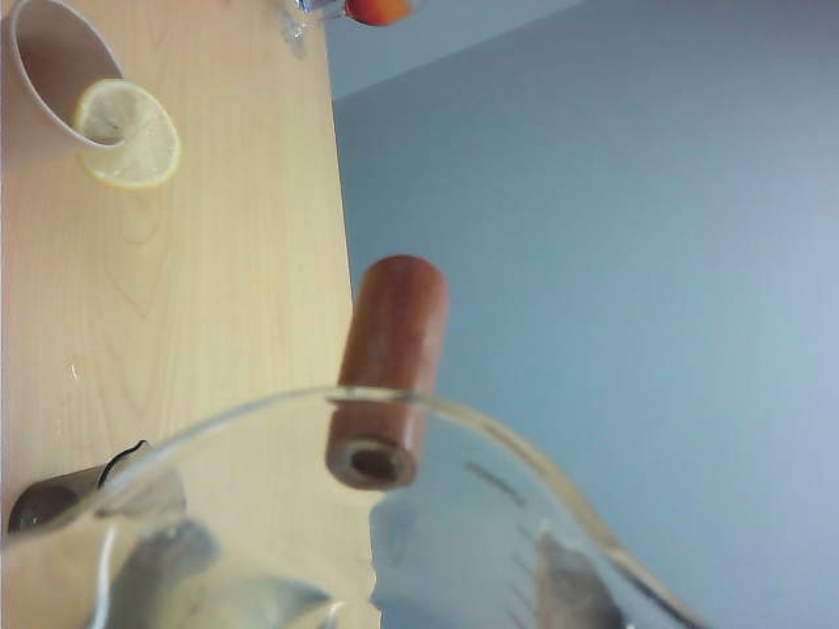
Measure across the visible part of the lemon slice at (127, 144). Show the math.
Physical span ~ 5.6 cm
Opposite edges: (127, 81), (127, 188)
Span in pixels = 188 - 81 = 107 px
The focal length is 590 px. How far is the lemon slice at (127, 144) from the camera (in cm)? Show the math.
Distance from the camera = focal length * physical span / span in pixels = 590 * 5.6 / 107 = 30.9 cm
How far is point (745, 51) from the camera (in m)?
1.836
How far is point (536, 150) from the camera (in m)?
2.036
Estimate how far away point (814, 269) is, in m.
1.538
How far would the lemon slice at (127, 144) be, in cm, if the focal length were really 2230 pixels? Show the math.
Distance from the camera = focal length * physical span / span in pixels = 2230 * 5.6 / 107 = 116.7 cm
